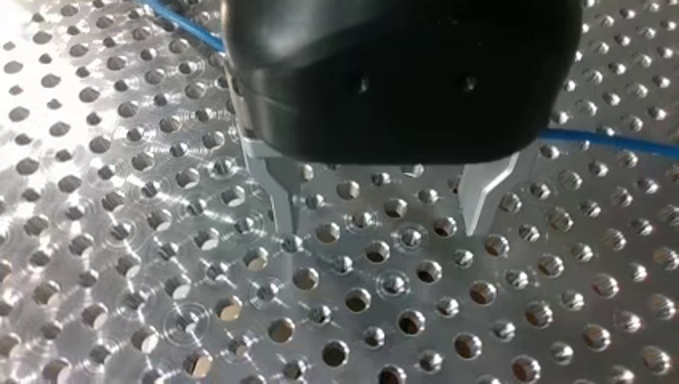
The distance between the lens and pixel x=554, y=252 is 18.3 cm.
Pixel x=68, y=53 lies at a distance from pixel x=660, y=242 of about 26.3 cm.
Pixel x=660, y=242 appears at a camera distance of 18.7 cm.
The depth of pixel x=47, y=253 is 17.8 cm.
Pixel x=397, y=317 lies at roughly 17.0 cm from the camera.
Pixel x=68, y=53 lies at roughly 22.2 cm from the camera.
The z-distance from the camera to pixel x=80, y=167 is 19.5 cm.
